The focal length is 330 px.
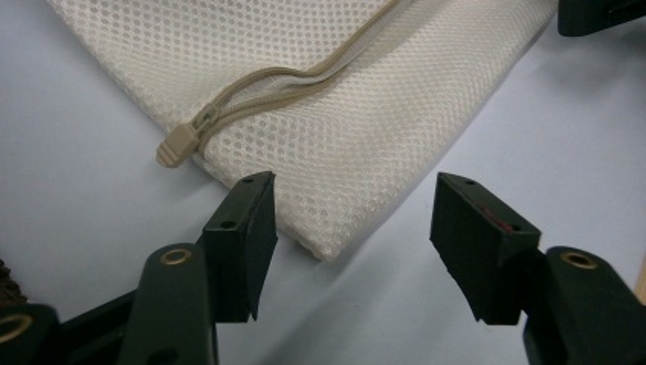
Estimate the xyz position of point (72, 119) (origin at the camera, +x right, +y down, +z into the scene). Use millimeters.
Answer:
(-101, -25, 132)

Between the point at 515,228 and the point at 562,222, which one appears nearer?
the point at 515,228

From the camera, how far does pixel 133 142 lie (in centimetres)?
13.1

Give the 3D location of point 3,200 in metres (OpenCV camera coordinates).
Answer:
(-0.111, 0.006, 0.114)

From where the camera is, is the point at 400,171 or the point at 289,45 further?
the point at 289,45

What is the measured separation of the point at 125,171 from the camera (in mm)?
125

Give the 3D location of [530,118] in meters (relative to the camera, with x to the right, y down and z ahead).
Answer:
(0.110, -0.034, 0.175)

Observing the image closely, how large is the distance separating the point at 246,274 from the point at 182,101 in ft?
0.282

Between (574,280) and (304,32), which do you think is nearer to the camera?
(574,280)

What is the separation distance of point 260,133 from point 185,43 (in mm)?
63

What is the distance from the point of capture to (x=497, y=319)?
7.3 centimetres

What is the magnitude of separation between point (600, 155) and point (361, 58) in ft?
0.442

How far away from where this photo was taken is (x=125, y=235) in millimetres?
115

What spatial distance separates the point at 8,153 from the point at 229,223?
0.110 m

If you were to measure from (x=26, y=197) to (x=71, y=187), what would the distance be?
14 millimetres

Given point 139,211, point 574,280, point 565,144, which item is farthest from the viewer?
point 565,144

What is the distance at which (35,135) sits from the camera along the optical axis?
0.415ft

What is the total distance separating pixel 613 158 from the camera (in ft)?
0.564

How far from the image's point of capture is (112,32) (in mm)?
141

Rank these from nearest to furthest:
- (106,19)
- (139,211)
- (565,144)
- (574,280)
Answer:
(574,280)
(139,211)
(106,19)
(565,144)

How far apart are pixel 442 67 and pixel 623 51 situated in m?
0.150

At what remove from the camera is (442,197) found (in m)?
0.092

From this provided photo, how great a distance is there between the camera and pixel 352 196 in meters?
0.123
